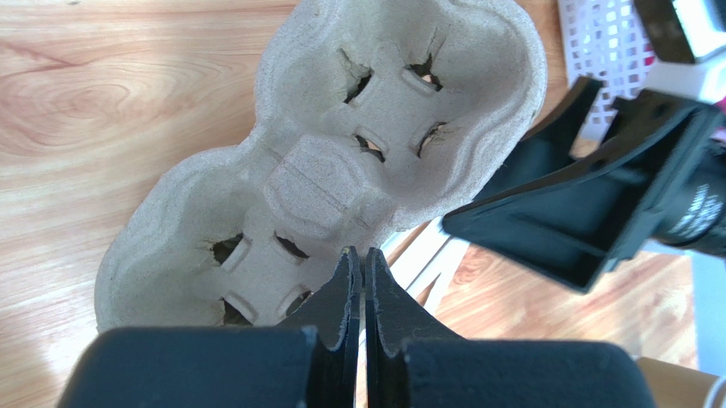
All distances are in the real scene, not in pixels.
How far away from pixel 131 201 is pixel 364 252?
0.480ft

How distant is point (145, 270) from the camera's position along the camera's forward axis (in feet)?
0.514

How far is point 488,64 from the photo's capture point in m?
0.168

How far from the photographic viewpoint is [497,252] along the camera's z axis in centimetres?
20.8

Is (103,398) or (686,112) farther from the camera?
(686,112)

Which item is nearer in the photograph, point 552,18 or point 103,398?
point 103,398

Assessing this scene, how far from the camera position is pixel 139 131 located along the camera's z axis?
214 millimetres

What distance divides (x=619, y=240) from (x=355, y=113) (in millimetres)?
141

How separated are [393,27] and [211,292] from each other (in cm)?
14.5

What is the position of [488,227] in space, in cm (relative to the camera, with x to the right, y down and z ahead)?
(6.7, 1.3, 20.4)

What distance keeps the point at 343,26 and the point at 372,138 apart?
0.049 m

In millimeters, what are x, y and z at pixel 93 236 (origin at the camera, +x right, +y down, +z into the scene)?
(-146, 17, 206)

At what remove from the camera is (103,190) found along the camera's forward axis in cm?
20.7

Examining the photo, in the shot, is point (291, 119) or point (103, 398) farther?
point (291, 119)

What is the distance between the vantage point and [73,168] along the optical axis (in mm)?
201

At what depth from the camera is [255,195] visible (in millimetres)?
161

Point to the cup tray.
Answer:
[337, 128]

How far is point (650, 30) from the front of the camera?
0.670 feet
